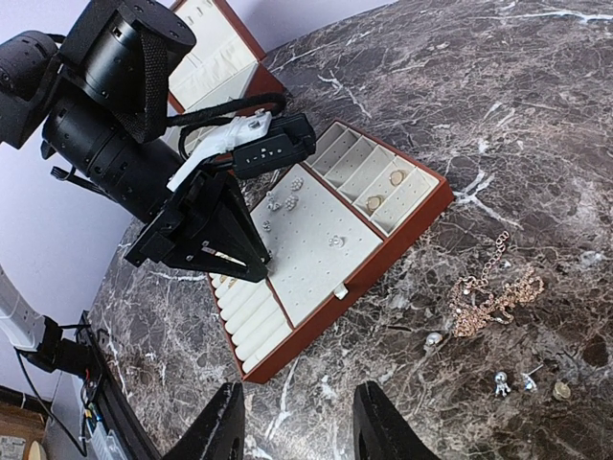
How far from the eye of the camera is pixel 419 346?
0.189 m

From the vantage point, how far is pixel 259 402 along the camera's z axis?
244mm

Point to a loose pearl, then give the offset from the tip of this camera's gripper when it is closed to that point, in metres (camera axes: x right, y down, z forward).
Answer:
(433, 337), offset (0.083, 0.014, 0.089)

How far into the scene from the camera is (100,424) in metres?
0.389

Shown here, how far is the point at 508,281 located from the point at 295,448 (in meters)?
0.185

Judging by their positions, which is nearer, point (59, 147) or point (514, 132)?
point (59, 147)

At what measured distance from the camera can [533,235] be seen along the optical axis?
17.0cm

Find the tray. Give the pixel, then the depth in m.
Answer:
(378,264), 0.222 m

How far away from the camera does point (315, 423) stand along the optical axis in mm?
205

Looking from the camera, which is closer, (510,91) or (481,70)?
(510,91)

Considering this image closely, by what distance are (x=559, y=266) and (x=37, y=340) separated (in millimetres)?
646

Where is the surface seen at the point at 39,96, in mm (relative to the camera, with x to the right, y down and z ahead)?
(-158, -83, 147)

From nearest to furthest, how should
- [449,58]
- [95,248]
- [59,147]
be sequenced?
[59,147] < [449,58] < [95,248]

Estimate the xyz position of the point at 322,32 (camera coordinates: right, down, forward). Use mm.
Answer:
(46, -364, 526)

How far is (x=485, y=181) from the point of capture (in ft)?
0.686

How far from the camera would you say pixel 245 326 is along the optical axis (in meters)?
0.266

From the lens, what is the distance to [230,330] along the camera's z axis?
0.274m

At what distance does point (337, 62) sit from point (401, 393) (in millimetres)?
424

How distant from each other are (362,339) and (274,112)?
0.164 meters
